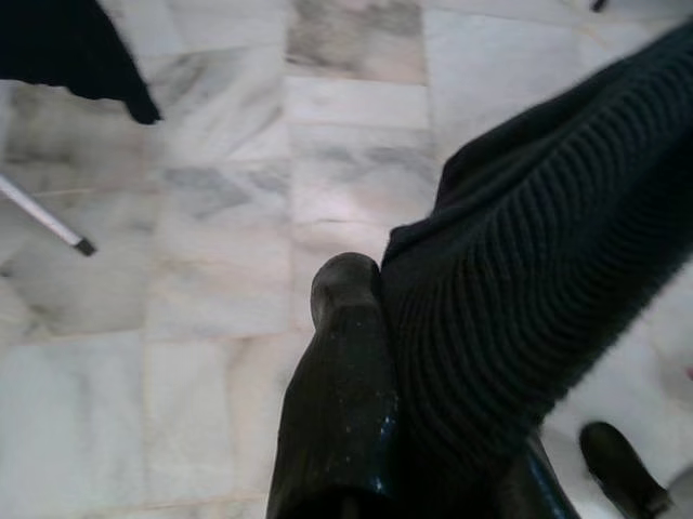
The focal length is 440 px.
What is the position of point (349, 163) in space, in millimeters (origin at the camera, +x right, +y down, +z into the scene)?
(-3, -193, 882)

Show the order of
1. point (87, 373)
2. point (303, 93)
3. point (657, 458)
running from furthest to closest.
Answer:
point (303, 93) → point (87, 373) → point (657, 458)

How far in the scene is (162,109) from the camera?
95.8cm

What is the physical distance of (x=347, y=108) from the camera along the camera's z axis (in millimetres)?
925

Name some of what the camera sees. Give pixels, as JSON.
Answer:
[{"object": "knit fabric", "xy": [531, 261]}]

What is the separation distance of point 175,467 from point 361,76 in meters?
0.84

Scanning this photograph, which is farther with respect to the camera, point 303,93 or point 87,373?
point 303,93

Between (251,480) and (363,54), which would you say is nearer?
(251,480)

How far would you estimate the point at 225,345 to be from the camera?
77.9 centimetres

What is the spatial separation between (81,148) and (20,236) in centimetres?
21.8

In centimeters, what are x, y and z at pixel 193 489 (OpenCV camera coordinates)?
(-25.2, 36.8, 69.9)

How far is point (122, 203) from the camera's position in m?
0.88

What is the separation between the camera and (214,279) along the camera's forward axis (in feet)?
2.70

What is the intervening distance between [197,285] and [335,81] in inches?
20.58

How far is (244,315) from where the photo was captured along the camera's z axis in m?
0.80

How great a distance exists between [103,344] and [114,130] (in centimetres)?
46.4

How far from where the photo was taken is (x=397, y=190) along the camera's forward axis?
855 mm

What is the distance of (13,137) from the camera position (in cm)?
95.5
